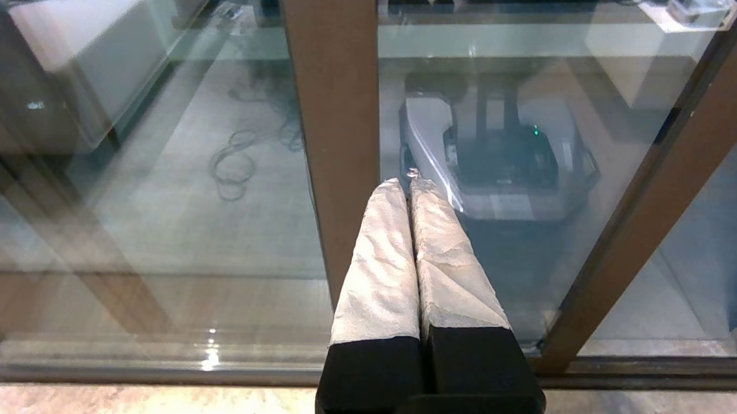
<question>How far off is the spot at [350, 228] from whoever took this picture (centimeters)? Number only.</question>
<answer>28.4</answer>
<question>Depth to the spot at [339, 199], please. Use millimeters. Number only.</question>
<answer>263</answer>
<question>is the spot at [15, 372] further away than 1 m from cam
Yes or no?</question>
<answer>no</answer>
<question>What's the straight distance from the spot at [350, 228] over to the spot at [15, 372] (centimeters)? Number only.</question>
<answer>75.3</answer>
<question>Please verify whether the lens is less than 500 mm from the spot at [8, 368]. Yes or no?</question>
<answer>no</answer>
